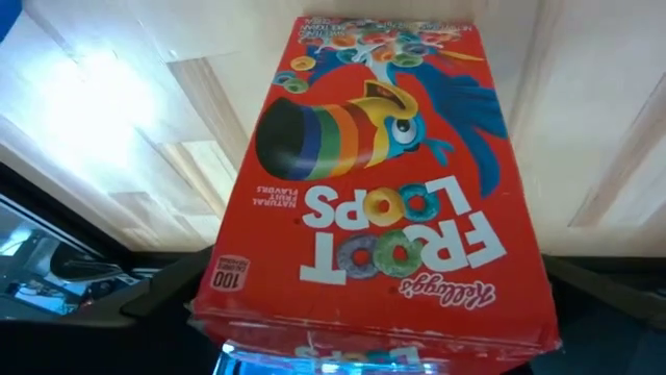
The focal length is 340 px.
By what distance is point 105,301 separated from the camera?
0.209 ft

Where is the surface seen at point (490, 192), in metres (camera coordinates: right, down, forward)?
(0.036, 0.000, 0.079)

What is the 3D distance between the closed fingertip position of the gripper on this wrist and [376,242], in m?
0.04

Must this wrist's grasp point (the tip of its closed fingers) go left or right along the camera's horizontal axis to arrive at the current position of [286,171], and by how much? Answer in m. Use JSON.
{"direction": "left", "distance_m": 0.022}

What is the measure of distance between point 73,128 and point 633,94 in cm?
29.9

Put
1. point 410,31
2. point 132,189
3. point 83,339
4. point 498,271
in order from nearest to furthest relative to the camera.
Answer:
point 83,339
point 498,271
point 410,31
point 132,189

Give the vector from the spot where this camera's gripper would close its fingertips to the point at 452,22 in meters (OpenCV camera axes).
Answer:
(0.035, -0.085, 0.020)

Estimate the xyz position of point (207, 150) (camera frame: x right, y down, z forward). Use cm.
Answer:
(-8.0, -2.5, 20.9)

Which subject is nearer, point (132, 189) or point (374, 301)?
point (374, 301)

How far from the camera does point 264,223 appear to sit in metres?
0.07

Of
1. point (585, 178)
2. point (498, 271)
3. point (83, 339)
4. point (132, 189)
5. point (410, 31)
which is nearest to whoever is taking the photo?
point (83, 339)

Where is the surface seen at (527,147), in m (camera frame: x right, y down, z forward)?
(0.101, -0.023, 0.177)

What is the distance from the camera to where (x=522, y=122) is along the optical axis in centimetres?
16.4

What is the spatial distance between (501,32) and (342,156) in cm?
9.5

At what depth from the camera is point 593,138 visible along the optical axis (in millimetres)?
167

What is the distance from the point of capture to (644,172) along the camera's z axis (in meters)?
0.18

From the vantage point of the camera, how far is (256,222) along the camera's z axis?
7.4 cm

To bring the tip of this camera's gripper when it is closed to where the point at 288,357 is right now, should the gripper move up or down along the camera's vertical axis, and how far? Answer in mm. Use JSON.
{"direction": "down", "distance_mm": 18}

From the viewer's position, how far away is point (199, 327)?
0.07 metres

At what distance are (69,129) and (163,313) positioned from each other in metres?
0.21

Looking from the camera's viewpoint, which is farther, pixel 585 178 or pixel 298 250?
pixel 585 178

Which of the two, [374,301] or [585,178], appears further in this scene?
[585,178]

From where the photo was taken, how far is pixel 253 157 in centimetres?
8.5

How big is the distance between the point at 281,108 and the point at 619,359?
9.3cm

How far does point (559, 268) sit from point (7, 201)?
1.190 feet

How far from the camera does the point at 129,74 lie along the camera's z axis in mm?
168
